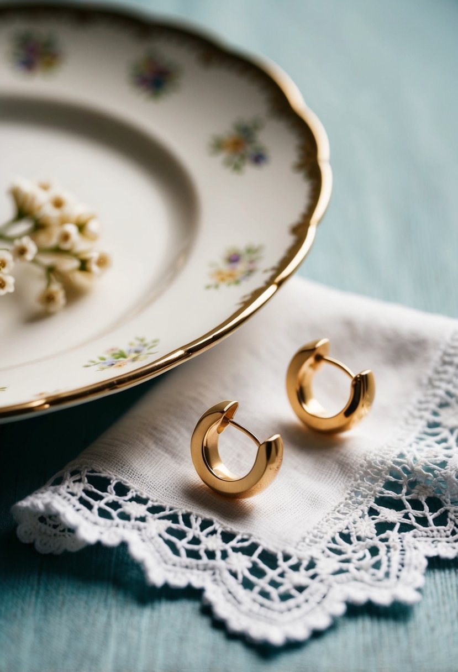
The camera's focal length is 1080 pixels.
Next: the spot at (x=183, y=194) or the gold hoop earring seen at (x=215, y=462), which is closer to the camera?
The gold hoop earring seen at (x=215, y=462).
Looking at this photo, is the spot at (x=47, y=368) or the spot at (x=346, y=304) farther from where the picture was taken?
The spot at (x=346, y=304).
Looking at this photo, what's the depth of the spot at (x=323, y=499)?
Approx. 188 millimetres.
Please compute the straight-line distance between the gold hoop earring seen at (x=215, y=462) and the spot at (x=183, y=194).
Approx. 84 millimetres.
